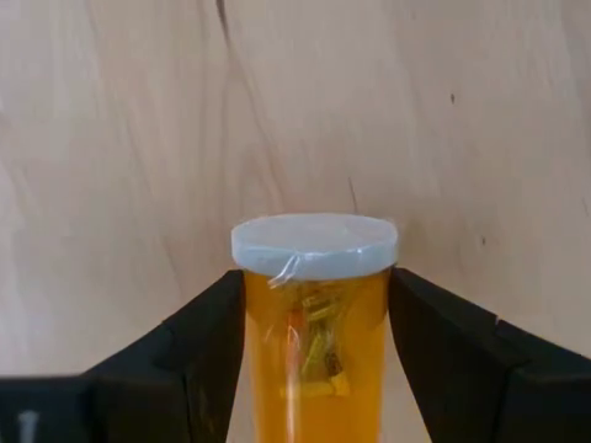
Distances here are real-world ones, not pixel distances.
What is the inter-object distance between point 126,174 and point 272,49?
0.062 meters

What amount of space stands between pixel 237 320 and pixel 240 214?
0.048 metres

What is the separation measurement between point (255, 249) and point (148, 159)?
0.057 metres

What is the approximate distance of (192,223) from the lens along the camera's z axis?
0.130 m

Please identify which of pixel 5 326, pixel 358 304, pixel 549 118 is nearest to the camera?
pixel 358 304

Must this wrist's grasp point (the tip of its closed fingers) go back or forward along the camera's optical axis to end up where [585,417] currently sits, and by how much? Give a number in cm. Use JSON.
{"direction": "back", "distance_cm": 6.2}

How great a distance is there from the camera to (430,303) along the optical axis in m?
0.084

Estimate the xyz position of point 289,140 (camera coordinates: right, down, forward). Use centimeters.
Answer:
(-0.2, -2.5, 12.3)

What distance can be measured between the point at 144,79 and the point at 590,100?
0.135 m

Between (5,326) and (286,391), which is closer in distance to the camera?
(286,391)

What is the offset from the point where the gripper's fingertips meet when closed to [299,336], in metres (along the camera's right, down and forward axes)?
(-0.007, 0.010, -0.014)

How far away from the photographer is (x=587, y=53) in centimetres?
11.4

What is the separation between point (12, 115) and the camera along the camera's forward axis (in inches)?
5.14

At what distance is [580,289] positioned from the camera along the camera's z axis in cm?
12.4

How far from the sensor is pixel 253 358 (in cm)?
10.3

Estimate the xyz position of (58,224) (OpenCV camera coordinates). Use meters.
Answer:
(-0.082, 0.001, 0.135)

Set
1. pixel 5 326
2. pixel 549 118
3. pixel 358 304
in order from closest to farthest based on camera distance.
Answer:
pixel 358 304, pixel 549 118, pixel 5 326

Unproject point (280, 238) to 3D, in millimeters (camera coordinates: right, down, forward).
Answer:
(-4, 4, 101)

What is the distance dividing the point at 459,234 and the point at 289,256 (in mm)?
62

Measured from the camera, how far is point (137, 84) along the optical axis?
125 mm

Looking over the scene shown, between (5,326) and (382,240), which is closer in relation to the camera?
(382,240)

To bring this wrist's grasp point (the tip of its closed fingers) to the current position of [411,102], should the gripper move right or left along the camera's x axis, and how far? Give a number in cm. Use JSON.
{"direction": "right", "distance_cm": 2.7}

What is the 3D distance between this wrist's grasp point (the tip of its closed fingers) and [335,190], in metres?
0.032

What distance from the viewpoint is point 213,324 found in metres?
0.071

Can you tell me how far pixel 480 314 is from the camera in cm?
7.9

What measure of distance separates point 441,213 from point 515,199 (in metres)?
0.022
